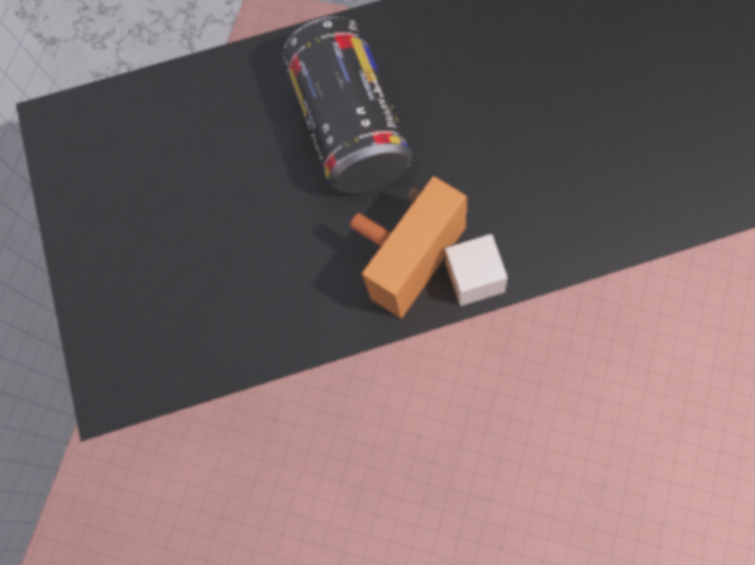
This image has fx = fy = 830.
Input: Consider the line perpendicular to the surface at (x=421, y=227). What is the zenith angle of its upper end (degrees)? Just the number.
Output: 0
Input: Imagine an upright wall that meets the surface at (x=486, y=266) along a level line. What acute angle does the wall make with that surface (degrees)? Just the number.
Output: 90
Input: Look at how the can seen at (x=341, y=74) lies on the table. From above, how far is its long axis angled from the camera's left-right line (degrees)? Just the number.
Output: 71
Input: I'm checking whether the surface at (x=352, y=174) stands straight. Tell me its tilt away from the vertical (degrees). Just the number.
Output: 0
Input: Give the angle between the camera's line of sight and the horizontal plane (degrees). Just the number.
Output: 72
